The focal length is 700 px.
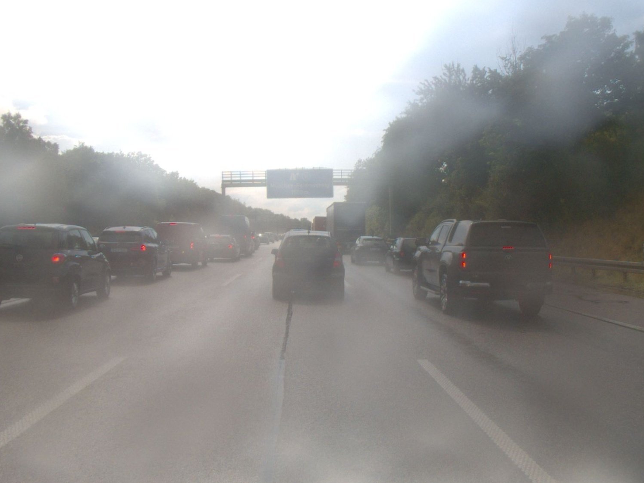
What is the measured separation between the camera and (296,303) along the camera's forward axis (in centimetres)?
1566

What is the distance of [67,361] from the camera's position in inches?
331

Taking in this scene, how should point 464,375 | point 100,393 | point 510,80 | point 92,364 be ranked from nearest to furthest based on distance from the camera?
point 100,393
point 464,375
point 92,364
point 510,80

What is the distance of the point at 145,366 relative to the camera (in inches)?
313

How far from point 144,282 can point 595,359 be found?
15733 millimetres

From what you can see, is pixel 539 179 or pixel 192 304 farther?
pixel 539 179

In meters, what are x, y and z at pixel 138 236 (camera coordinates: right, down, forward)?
(-5.56, -0.13, 21.04)

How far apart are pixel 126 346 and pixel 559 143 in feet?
113

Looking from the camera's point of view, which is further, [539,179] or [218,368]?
[539,179]

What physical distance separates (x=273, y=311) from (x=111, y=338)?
4.29m

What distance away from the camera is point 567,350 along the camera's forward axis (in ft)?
30.9

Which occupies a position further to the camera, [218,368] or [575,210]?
[575,210]

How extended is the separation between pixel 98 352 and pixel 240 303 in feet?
21.4

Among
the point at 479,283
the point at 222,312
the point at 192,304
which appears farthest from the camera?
the point at 192,304

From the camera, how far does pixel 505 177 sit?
134 feet

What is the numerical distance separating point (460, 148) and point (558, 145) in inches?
767

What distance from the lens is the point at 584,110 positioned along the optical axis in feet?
127

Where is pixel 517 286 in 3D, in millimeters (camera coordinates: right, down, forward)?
(3580, 781, 12777)

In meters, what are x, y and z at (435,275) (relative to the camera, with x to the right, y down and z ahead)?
(2.05, 0.59, 12.57)

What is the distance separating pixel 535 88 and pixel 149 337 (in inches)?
1311

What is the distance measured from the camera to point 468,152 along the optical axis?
58.2 meters

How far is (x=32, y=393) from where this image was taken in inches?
262

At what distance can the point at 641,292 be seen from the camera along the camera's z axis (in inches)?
762
